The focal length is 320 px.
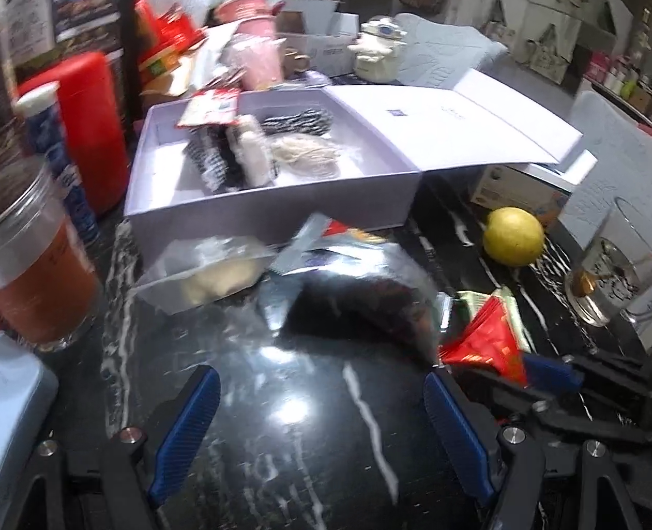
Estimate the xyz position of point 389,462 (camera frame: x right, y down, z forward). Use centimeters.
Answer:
(3.6, 10.9, 15.0)

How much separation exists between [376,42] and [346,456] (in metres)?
0.721

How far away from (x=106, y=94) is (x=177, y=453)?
29.0 cm

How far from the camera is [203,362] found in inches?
6.99

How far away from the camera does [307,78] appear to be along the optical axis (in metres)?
0.488

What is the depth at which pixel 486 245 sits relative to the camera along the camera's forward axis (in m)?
0.262

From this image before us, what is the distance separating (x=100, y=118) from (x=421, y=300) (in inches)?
11.66

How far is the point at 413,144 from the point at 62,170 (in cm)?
30.0

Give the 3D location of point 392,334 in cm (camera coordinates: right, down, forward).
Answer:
(4.4, 4.5, 20.3)

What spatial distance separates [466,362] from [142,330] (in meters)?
0.198

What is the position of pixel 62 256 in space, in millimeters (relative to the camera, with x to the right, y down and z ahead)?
(-157, -8, 142)

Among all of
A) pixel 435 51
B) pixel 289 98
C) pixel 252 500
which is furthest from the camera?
pixel 435 51

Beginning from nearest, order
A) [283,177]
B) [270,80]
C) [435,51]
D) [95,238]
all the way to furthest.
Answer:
[95,238], [283,177], [270,80], [435,51]

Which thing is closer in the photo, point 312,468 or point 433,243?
point 312,468

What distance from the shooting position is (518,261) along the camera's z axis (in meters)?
0.247

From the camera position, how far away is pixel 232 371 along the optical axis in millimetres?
177

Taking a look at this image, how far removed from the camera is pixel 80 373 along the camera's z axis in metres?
0.154

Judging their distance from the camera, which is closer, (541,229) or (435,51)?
(541,229)

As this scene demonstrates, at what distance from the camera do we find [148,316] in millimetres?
192

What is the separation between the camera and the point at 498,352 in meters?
0.141

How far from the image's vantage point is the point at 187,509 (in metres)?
0.117

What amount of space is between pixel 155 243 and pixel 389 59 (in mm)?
633

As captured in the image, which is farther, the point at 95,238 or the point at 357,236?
the point at 95,238
